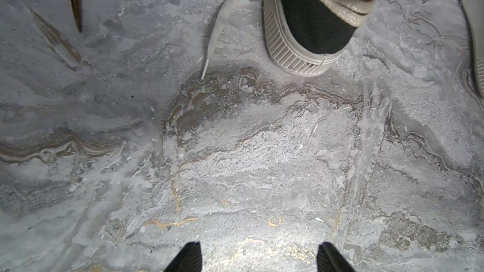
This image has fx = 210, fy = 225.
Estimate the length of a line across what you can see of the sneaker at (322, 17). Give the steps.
Actual size: about 8.9 cm
Opposite edges: (264, 17), (365, 17)
Size in pixels = 365 - 264 = 101 px
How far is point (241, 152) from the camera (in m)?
0.209
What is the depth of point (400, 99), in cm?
26.5
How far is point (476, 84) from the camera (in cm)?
30.3
